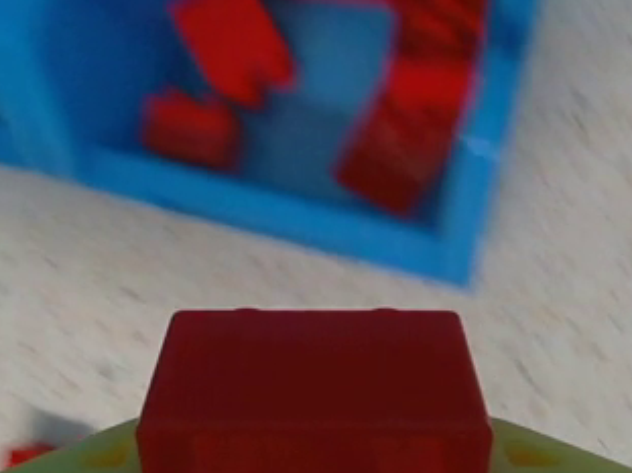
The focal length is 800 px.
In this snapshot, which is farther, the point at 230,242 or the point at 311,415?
the point at 230,242

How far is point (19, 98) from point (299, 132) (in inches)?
4.49

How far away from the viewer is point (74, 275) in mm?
343

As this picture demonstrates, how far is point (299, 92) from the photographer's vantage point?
0.324m

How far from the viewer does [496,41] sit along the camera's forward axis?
0.202m

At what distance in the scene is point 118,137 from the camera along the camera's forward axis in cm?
29.6

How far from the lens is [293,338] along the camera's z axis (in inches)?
3.26

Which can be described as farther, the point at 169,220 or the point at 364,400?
the point at 169,220

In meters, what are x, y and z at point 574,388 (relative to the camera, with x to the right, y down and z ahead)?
(0.095, 0.056, 0.299)

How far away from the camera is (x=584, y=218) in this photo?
0.991 feet

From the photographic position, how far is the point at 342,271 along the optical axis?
0.319m

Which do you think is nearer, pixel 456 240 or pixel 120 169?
pixel 456 240

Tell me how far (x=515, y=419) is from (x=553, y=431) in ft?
0.047

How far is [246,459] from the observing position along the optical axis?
2.84 inches

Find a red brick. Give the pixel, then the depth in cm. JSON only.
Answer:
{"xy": [316, 453], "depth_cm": 7.2}

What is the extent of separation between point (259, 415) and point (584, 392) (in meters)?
0.252

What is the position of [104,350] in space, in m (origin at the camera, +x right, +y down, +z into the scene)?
(-0.089, 0.047, 0.338)

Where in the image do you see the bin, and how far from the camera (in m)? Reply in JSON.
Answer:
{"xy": [472, 153], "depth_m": 0.203}

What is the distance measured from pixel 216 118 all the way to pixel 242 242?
0.056 meters
